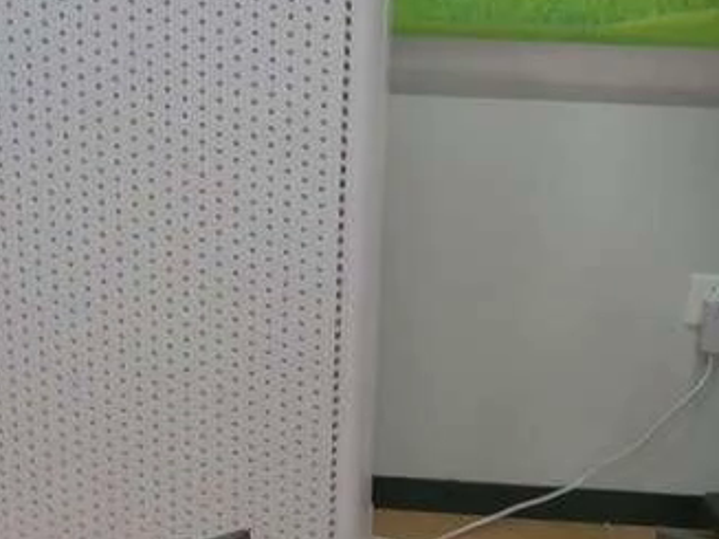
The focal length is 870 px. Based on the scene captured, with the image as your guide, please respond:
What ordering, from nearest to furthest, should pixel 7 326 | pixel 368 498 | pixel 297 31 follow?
pixel 297 31 < pixel 7 326 < pixel 368 498

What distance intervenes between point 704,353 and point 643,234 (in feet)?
0.73

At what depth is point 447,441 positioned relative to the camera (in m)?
1.44

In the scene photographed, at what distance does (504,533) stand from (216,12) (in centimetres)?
93.0

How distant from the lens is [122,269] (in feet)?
2.96

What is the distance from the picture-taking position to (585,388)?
140.0 cm

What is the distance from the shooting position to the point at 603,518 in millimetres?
1418

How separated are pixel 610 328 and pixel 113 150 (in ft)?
2.77

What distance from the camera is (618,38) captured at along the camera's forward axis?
4.325 ft

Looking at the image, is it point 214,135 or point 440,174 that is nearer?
point 214,135

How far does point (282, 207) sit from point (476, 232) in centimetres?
57.1

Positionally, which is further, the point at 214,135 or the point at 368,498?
the point at 368,498

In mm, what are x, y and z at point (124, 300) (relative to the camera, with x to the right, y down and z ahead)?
(-240, 34, 905)

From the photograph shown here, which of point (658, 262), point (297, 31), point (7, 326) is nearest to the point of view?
point (297, 31)

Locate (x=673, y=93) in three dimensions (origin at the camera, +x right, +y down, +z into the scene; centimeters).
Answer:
(48.1, -26.7, 132.0)

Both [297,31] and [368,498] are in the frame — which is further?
[368,498]

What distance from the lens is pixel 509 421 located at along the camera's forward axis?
4.668ft

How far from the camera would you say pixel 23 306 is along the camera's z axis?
3.010 ft

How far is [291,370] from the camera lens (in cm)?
89.9

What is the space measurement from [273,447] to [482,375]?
58.3 cm

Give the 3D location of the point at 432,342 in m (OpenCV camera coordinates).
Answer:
(0.121, 0.122, 1.417)

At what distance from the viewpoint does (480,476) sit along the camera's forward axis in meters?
1.44

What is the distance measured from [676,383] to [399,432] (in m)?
0.47
